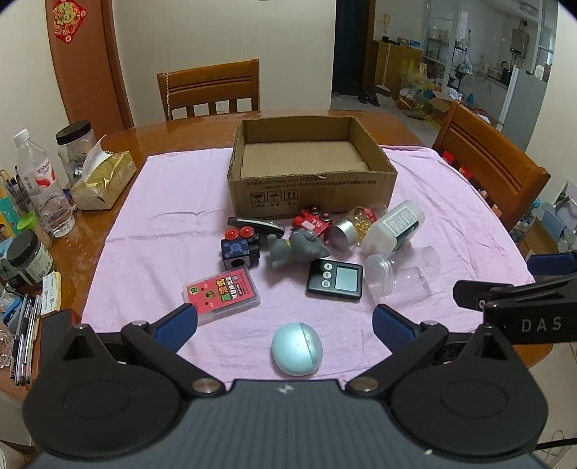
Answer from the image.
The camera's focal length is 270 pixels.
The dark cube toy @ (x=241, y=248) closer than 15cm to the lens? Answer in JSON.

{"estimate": false}

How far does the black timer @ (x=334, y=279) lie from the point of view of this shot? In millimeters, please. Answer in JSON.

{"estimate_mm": 327}

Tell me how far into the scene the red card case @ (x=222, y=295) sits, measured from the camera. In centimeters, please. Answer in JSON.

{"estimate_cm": 30.8}

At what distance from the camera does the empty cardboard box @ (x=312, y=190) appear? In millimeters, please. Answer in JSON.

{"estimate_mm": 379}

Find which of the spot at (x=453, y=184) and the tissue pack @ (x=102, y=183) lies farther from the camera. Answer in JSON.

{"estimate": "spot at (x=453, y=184)"}

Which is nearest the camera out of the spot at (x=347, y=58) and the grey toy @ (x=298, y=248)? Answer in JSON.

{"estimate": "grey toy @ (x=298, y=248)"}

